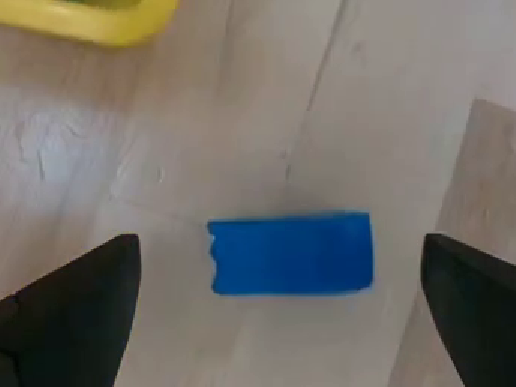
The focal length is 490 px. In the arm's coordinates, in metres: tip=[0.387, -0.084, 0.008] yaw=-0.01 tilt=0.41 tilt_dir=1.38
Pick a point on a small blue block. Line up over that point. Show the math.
Small blue block: at (302, 254)
Where the gripper would land: (284, 254)
Gap right in the image: about 0.003 m
Gap up in the image: about 0.000 m
Image right, in the arm's axes = (cos(yaw), sin(yaw)) = (cos(-0.01), sin(-0.01)) = (1.000, -0.010)
Image up, in the arm's axes = (-sin(yaw), cos(yaw)) = (0.010, 1.000)
Move = gap right * image right + gap up * image up = 0.003 * (1.000, -0.010) + 0.000 * (0.010, 1.000) = (0.003, 0.000) m
Target = tip + move = (0.387, -0.084) + (0.003, 0.000) = (0.390, -0.084) m
Length of the move = sqrt(0.003^2 + 0.000^2) = 0.003 m
Lined up before the move (within 0.02 m)? 0.003 < 0.02, so yes
